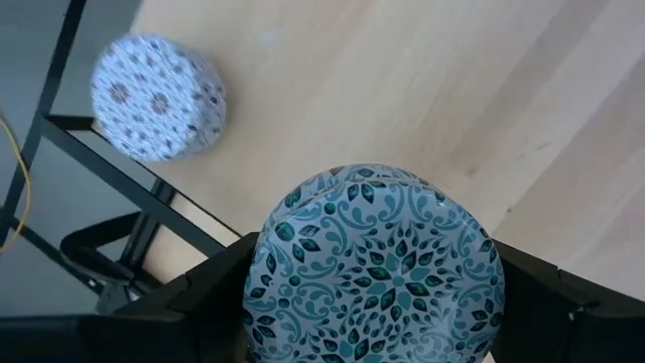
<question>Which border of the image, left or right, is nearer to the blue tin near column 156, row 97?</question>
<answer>left</answer>
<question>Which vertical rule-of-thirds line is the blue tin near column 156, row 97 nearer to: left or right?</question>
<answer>left</answer>
